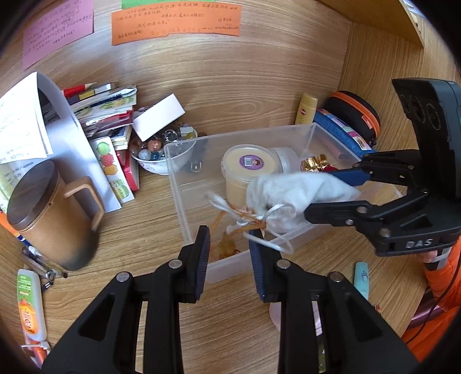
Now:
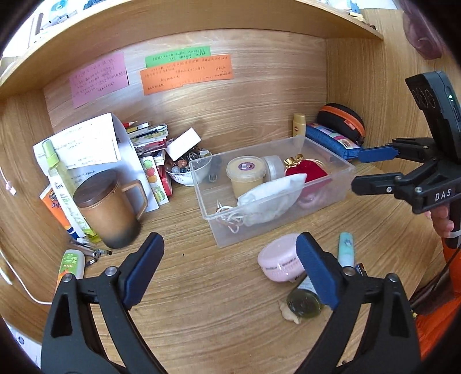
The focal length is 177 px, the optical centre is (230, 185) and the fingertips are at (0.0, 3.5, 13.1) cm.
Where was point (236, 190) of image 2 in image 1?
[233, 196]
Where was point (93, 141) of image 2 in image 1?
[17, 124]
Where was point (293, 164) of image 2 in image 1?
[315, 167]
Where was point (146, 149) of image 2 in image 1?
[101, 125]
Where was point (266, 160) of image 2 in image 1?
[278, 156]
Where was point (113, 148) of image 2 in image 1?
[40, 137]
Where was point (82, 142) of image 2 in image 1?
[6, 126]
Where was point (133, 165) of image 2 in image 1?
[81, 151]
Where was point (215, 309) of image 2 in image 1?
[212, 365]
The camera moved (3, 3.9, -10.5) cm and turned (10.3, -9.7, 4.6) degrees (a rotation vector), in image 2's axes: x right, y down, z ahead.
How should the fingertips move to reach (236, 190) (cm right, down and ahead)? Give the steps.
In image 1: (233, 196)
Lens distortion: small
Without the rotation = (233, 196) rotated by (-10.3, 9.7, -4.6) degrees = (266, 228)
Shift in y = 228 - 190 = 38 px
Pixels from centre = 228 - 185 = 43 px
Depth = (focal length · move down - pixels from centre · move ahead) / shift = (177 · 3.9 - 43 · (-10.5)) / 38 = (690.3 - (-451.5)) / 38 = 1141.8 / 38 = 30.0 cm
Right of the camera = (x - centre x) · depth / focal length = (236 - 230) · 30.0 / 177 = 1.0 cm
Down from the camera = (y - centre y) · depth / focal length = (190 - 185) · 30.0 / 177 = 0.8 cm
Offset = (right, down, depth) - fingertips = (1.0, 0.8, 30.0) - (0.0, 3.5, 13.1) = (1.0, -2.7, 16.9) cm
Between the fingers? no
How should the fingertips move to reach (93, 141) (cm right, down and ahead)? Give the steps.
In image 1: (17, 124)
Lens distortion: too large to triangulate
Depth by eye ≈ 19.0 cm
Right of the camera ≈ -19.5 cm
Down from the camera ≈ -6.3 cm
Offset = (right, down, depth) - fingertips = (-19.5, -6.3, 19.0) - (0.0, 3.5, 13.1) = (-19.5, -9.8, 5.9) cm
Between the fingers? no
